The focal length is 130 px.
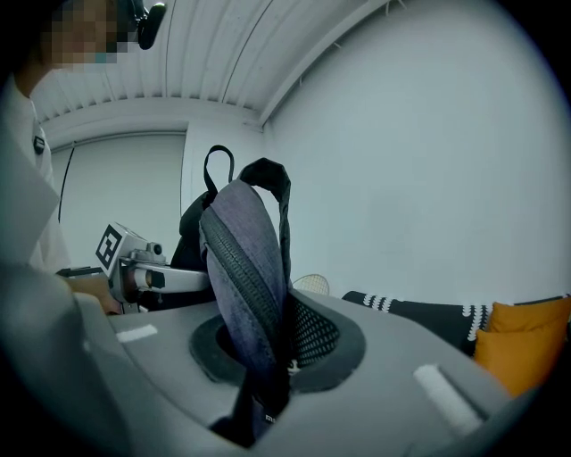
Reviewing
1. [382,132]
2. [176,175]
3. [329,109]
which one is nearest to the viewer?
[382,132]

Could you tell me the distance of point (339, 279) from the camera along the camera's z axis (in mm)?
1042

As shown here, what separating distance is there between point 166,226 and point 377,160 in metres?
2.03

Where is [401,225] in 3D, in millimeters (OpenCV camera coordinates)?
(705, -4, 675)

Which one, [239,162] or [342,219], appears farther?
[239,162]

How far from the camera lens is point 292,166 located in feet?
4.70

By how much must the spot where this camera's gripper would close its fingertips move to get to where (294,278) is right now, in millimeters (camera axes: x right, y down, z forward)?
(114, 557, 1386)

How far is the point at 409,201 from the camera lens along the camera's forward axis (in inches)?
24.66

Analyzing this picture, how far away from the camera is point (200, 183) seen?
4.261 ft

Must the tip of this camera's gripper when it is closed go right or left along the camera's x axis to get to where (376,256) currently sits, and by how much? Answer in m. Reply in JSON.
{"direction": "right", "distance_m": 0.629}

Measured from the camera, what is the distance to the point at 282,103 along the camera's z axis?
1.49 meters

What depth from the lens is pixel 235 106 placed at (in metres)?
1.49

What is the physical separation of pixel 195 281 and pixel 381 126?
46.99 inches

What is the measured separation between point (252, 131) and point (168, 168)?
123.3 centimetres

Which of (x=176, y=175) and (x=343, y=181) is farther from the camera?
(x=176, y=175)

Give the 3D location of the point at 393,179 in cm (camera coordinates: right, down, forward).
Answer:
(67.6, -29.1, 69.2)

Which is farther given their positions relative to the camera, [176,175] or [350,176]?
[176,175]

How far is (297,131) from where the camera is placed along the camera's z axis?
1332 millimetres

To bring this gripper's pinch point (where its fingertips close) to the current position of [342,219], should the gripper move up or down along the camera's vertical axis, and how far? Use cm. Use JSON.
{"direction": "up", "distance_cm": 10.8}

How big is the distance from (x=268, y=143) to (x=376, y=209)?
162.9cm

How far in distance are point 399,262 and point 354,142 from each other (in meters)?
0.91

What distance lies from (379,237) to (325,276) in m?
0.59

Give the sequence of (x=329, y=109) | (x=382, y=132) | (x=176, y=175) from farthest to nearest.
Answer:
1. (x=176, y=175)
2. (x=329, y=109)
3. (x=382, y=132)

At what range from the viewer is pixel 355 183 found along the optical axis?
0.91 metres

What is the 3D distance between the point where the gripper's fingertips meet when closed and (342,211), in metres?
1.03

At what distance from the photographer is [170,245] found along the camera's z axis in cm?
119.7

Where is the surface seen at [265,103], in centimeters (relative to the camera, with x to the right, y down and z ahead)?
(-28.2, -172.5, 148.9)
